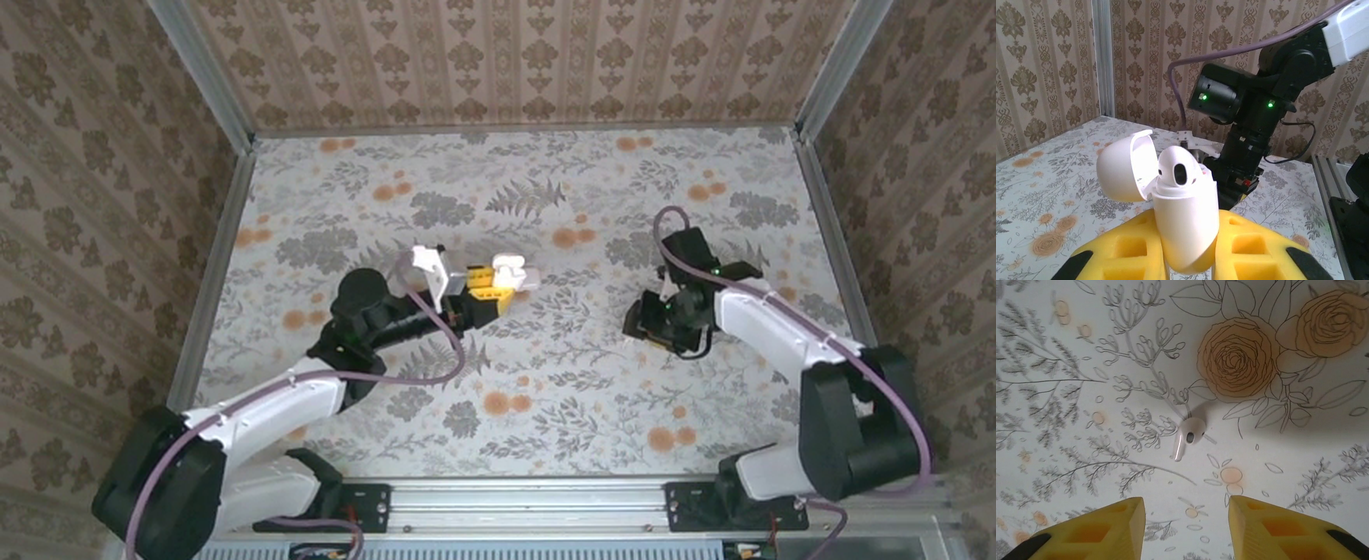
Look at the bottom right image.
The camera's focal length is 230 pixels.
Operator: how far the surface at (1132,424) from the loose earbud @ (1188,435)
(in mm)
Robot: 42 millimetres
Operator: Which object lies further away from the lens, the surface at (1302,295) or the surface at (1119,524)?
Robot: The surface at (1302,295)
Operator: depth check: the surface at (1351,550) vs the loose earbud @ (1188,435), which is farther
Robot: The loose earbud @ (1188,435)
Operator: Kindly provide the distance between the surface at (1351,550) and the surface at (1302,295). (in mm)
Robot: 93 millimetres
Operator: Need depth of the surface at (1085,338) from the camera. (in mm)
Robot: 136 millimetres
